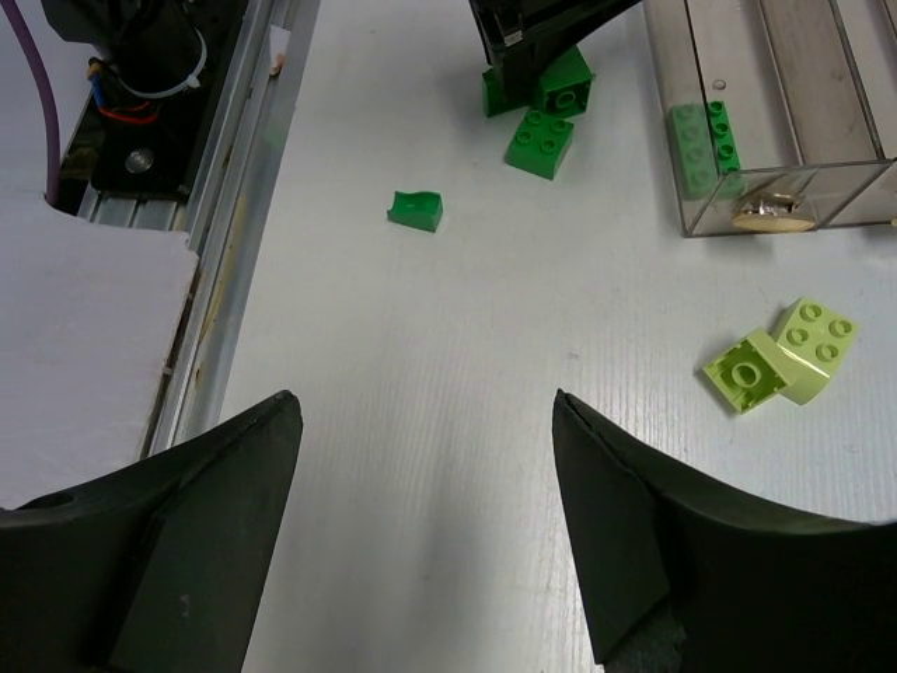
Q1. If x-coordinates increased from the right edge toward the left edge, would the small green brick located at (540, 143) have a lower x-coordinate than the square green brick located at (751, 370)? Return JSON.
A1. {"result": "no"}

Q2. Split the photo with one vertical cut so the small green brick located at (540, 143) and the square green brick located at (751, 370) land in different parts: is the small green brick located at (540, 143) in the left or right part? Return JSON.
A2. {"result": "left"}

